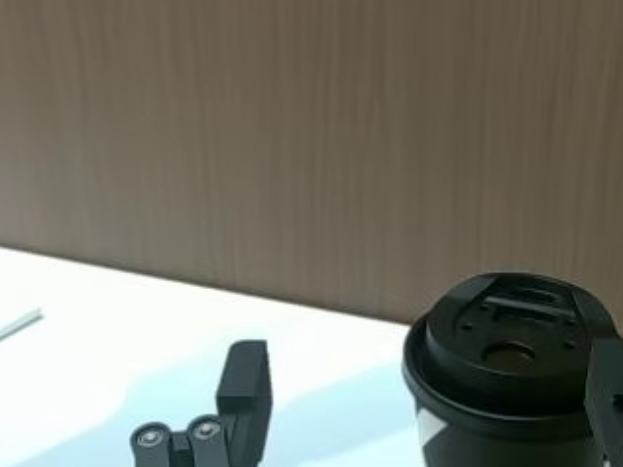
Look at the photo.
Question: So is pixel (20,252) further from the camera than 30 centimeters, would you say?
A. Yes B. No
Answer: A

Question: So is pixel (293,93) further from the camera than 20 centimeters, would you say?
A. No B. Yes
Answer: B

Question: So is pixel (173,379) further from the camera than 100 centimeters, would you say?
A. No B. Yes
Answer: A

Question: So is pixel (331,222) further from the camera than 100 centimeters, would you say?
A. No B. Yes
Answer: A

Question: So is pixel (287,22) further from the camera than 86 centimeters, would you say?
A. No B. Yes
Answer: A

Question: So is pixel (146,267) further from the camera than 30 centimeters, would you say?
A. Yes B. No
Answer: A

